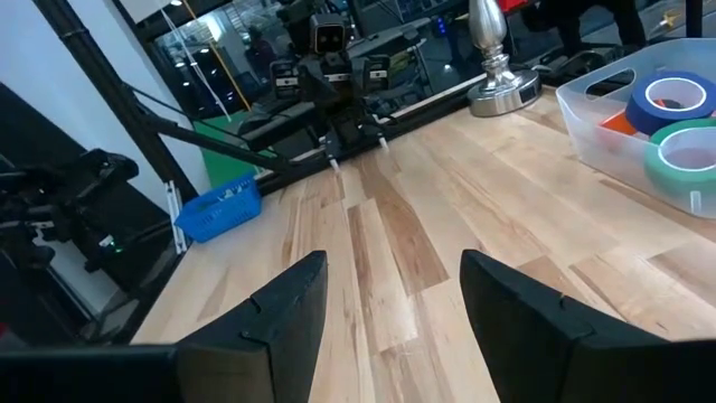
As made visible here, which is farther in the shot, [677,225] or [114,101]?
[114,101]

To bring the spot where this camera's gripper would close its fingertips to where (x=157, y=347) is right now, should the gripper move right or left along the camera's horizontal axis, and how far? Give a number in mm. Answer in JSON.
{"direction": "left", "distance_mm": 31}

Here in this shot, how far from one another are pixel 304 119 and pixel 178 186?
0.502 meters

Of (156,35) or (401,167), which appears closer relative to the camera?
(401,167)

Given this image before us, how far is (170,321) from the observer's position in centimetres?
46.9

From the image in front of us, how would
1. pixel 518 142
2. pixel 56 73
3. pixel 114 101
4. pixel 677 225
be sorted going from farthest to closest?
1. pixel 56 73
2. pixel 114 101
3. pixel 518 142
4. pixel 677 225

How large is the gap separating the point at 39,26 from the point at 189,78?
1076 mm

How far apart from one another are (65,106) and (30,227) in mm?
3030

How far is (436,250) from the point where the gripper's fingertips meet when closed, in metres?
0.279

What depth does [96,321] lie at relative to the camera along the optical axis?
2.580m

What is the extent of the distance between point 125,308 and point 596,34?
14.909ft

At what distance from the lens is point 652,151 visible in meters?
0.299

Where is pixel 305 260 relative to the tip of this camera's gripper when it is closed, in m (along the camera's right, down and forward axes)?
(-0.027, -0.003, -0.011)

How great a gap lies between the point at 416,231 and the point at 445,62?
3672 mm

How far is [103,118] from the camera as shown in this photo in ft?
9.946

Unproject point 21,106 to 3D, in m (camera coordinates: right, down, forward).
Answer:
(-2.546, -0.704, 2.651)

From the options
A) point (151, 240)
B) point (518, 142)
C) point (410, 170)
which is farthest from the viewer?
point (151, 240)

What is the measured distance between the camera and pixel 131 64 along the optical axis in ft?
10.258

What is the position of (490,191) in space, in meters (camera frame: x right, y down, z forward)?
(0.149, -0.012, 0.430)

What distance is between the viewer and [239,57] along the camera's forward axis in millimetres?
3444

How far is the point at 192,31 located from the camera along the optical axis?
10.762ft

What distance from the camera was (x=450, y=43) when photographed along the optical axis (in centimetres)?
363.6

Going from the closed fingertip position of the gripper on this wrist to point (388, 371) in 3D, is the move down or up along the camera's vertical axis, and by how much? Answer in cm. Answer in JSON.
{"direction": "down", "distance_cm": 11.1}

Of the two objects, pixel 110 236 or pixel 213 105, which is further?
pixel 213 105

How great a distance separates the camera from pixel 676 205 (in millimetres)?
296

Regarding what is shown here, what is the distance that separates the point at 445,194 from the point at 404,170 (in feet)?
0.418

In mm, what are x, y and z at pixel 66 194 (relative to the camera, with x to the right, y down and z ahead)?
(-606, -16, 725)
